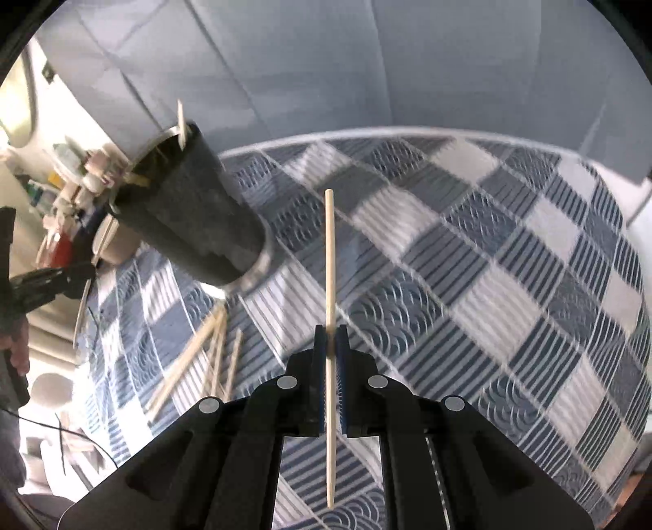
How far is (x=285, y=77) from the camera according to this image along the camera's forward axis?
261 millimetres

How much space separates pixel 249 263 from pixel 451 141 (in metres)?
0.321

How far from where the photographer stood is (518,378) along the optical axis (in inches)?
6.30

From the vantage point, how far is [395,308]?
0.727 feet

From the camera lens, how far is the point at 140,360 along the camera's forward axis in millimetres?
266

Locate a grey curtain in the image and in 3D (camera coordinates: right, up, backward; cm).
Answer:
(367, 68), at (5.3, 25.5, -23.5)

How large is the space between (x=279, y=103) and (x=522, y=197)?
1.176 feet

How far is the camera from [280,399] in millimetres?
71

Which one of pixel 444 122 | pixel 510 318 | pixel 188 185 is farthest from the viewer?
pixel 444 122

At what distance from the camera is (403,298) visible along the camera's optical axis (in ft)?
0.734

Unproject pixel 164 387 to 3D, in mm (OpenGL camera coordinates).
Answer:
(-201, -144, -240)

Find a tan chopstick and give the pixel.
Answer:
[330,260]

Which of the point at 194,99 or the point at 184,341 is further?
the point at 194,99

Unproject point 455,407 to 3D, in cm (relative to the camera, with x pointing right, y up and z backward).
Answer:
(4.1, -4.3, -6.3)

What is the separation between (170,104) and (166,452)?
475 mm

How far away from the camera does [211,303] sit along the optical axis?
275mm

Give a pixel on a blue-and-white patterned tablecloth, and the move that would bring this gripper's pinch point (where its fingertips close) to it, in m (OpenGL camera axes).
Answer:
(490, 286), offset (0.159, 0.022, -0.076)

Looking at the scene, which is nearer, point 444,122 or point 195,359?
point 195,359

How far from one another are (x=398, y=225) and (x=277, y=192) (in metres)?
0.170

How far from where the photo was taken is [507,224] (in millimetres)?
225
